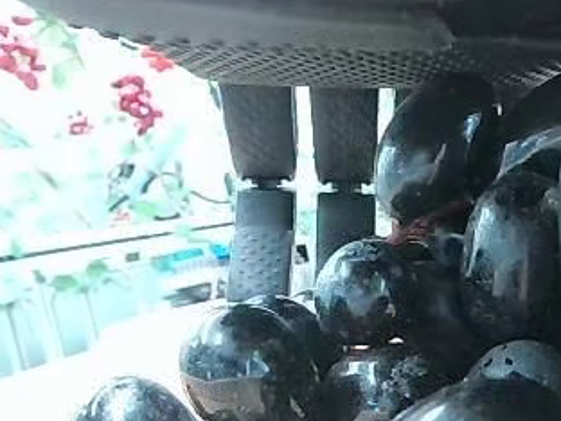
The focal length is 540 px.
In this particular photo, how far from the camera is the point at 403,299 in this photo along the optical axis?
0.287 ft

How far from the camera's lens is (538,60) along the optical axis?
0.07 meters

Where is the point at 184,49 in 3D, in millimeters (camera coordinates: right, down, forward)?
(-12, -22, 79)

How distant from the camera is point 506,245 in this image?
7.7 centimetres

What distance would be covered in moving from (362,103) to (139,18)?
0.227ft

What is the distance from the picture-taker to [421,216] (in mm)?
99

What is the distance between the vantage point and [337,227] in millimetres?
141

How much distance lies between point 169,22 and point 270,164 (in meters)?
0.07

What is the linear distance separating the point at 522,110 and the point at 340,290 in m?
0.04

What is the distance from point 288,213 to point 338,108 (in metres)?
0.03

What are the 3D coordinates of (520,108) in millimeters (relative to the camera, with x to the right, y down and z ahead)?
(41, -18, 89)

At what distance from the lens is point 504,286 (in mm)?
78

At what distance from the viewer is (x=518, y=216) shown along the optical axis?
3.04 inches

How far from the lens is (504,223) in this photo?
7.8 cm

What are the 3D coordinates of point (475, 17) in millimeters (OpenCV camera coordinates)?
(23, -22, 62)

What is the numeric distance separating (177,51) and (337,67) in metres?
0.02

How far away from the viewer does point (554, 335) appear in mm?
79

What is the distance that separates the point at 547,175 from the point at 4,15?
0.93 m
